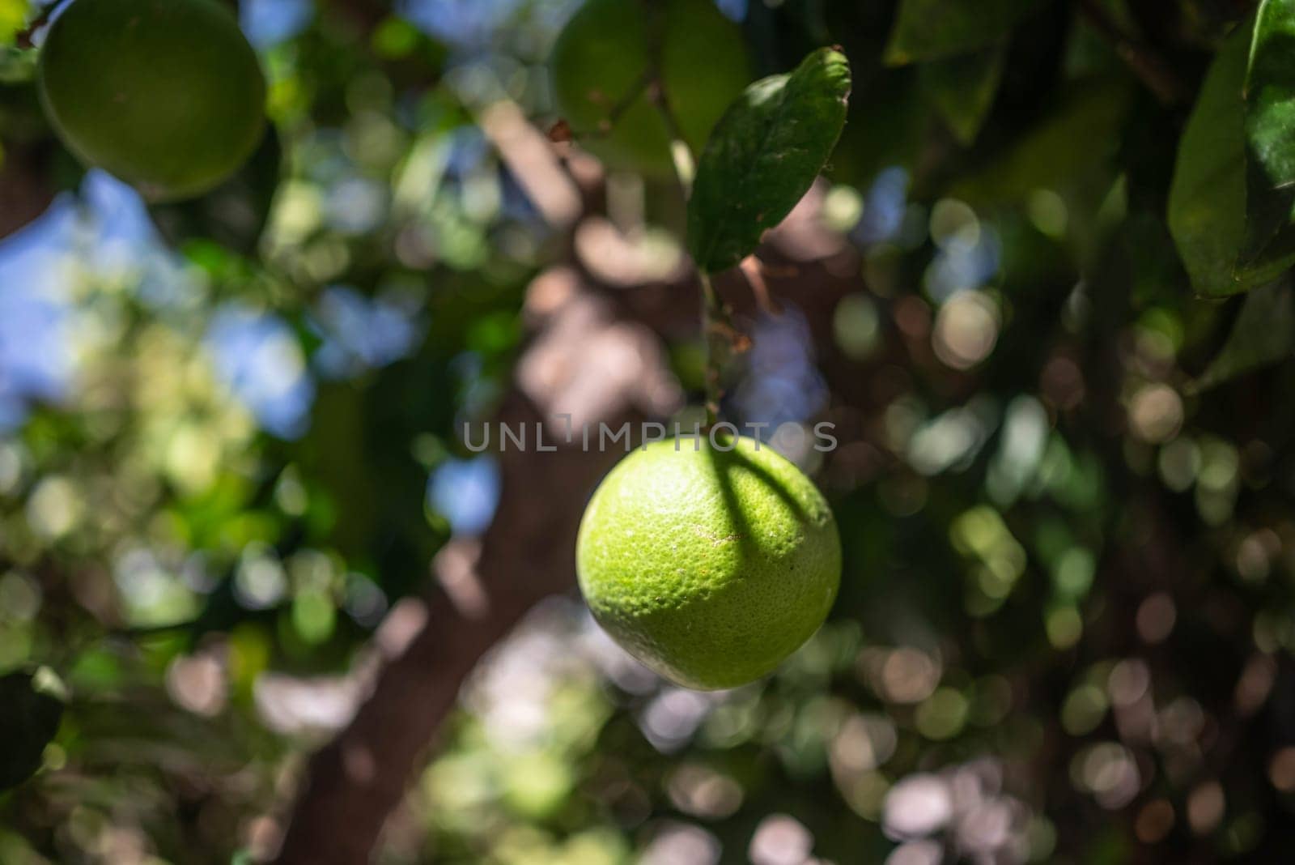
- 10 centimetres of clearance, enough for the green lemon at (709,560)? (Y/N)
= Y
- What's the camera's distance to the fruit stem at (712,345) (cm)?
= 35.9
